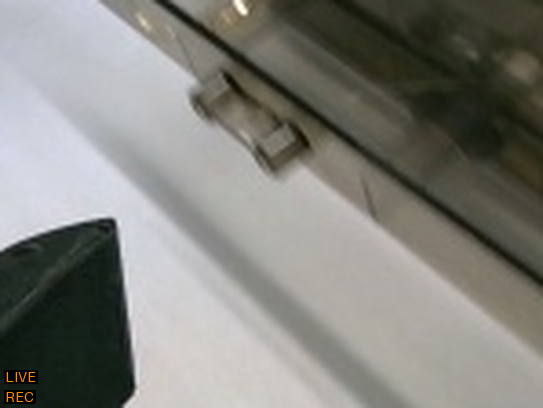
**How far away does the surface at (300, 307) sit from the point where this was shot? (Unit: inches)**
10.1

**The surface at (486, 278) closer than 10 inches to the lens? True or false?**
true

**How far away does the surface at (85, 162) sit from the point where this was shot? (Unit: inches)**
12.4

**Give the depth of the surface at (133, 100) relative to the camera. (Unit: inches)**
13.1

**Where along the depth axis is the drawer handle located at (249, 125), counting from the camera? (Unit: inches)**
7.5

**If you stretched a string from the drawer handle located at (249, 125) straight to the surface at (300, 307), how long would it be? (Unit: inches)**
3.4

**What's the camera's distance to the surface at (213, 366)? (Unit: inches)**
9.9

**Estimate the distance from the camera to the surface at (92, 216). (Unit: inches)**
11.8

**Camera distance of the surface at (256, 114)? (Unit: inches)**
7.5

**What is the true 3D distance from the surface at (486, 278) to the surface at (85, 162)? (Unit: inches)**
7.9

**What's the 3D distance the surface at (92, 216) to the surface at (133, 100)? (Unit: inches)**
2.3

